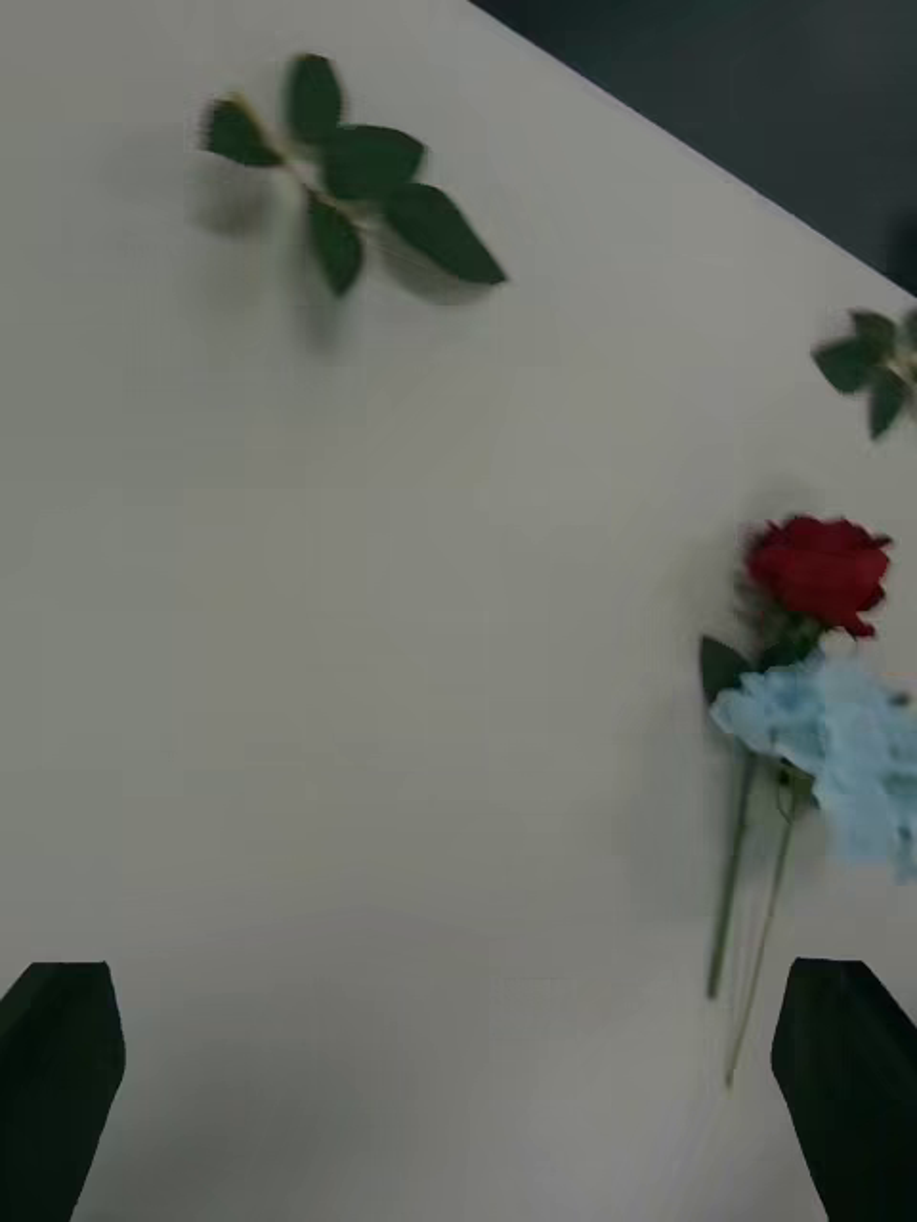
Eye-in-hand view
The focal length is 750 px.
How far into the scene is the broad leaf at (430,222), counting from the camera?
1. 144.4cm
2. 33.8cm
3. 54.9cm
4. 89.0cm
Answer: 2. 33.8cm
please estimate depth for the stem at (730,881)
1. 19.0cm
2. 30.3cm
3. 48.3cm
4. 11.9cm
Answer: 3. 48.3cm
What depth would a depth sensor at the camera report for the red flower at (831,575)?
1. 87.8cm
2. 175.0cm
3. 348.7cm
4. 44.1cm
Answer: 4. 44.1cm
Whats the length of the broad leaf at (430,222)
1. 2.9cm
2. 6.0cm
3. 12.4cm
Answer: 2. 6.0cm
